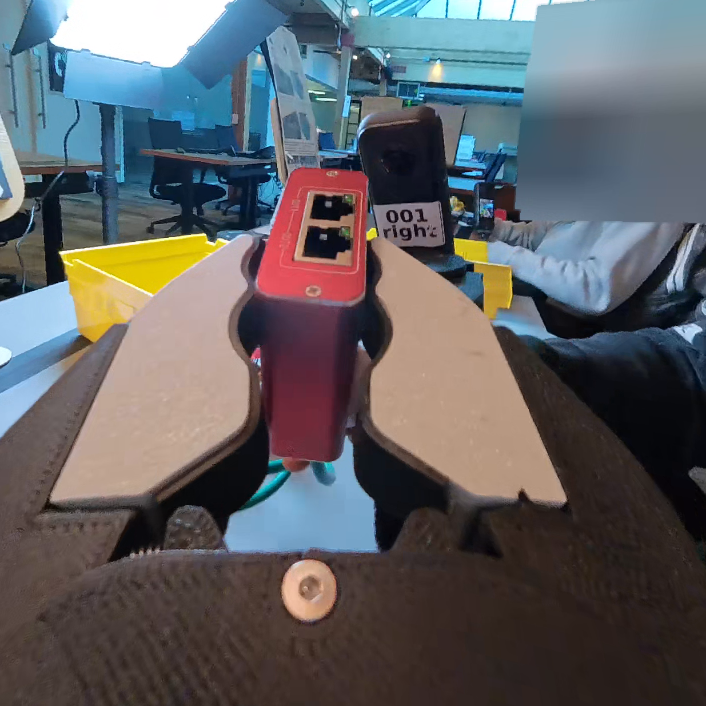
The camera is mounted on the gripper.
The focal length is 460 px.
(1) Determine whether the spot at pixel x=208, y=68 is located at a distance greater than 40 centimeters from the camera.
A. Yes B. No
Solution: A. Yes
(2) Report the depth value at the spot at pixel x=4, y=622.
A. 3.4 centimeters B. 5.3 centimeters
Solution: B. 5.3 centimeters
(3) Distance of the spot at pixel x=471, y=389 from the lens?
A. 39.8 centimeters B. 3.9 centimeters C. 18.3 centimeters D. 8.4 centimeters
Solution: D. 8.4 centimeters
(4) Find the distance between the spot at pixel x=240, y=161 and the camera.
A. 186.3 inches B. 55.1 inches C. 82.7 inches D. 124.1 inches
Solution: D. 124.1 inches
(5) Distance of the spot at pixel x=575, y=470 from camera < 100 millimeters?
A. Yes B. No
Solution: A. Yes
